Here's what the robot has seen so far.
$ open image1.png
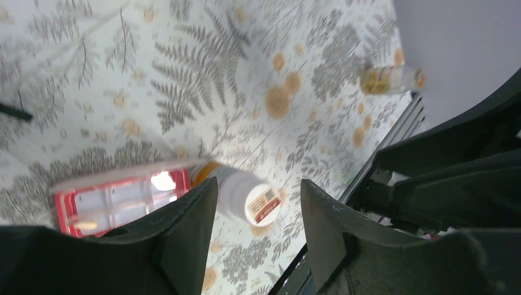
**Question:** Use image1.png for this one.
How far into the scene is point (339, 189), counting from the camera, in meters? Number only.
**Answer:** 0.498

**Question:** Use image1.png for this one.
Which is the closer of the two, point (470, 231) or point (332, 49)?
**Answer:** point (470, 231)

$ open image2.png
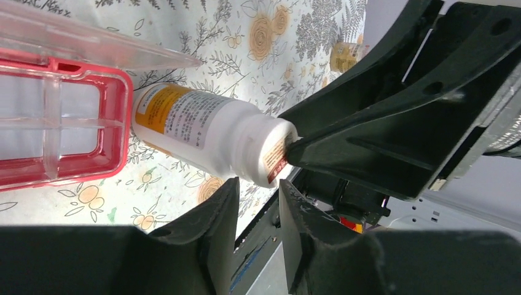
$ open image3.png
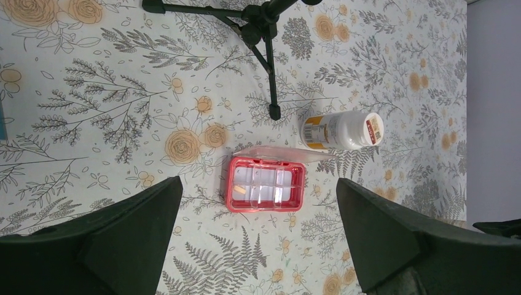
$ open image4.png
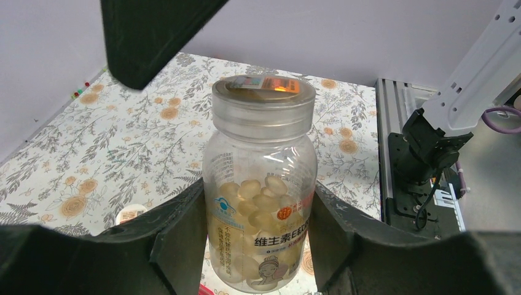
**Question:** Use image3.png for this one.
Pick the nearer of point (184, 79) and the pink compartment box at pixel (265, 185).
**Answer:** point (184, 79)

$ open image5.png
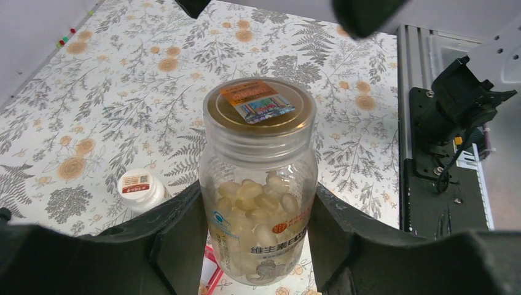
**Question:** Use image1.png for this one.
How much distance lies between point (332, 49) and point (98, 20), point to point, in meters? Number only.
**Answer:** 0.333

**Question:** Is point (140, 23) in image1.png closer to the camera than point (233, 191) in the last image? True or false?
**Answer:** false

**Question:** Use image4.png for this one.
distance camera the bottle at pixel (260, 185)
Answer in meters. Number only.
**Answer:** 0.097

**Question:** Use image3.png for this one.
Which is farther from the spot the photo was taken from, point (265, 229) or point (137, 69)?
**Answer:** point (265, 229)

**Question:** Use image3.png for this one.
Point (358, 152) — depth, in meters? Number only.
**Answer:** 0.456

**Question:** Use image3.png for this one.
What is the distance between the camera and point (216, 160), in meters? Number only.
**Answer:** 0.320

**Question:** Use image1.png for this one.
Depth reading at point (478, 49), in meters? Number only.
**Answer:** 0.527

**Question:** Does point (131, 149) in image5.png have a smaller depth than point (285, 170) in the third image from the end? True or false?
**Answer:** false

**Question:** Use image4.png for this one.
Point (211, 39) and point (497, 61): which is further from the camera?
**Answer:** point (211, 39)

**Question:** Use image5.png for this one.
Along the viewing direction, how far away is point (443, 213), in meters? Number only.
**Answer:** 0.407

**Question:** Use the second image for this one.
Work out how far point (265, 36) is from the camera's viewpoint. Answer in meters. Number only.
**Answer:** 0.284

